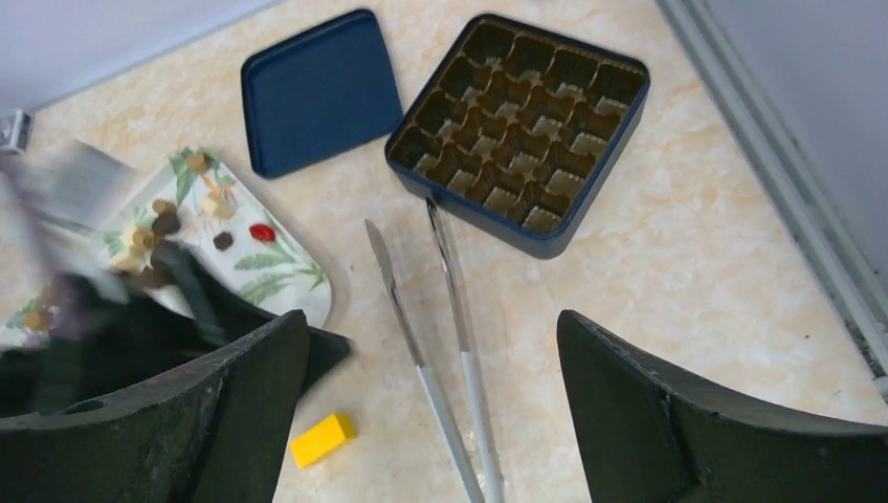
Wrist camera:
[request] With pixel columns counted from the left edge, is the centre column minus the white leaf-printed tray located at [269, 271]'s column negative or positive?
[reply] positive
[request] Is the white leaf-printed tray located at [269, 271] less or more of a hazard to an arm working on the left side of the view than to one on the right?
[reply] more
